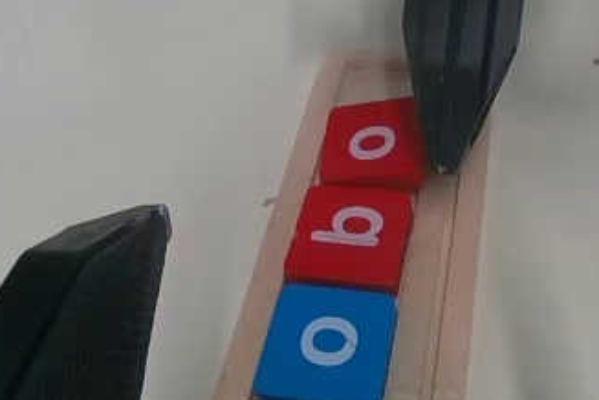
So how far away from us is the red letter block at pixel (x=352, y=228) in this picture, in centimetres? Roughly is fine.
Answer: About 20 cm.
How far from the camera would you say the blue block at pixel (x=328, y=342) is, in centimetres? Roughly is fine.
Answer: Approximately 18 cm.
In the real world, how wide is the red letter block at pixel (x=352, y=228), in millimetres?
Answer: Somewhere near 30 mm.
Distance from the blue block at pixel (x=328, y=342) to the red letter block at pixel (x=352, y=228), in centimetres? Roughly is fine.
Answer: ~3 cm
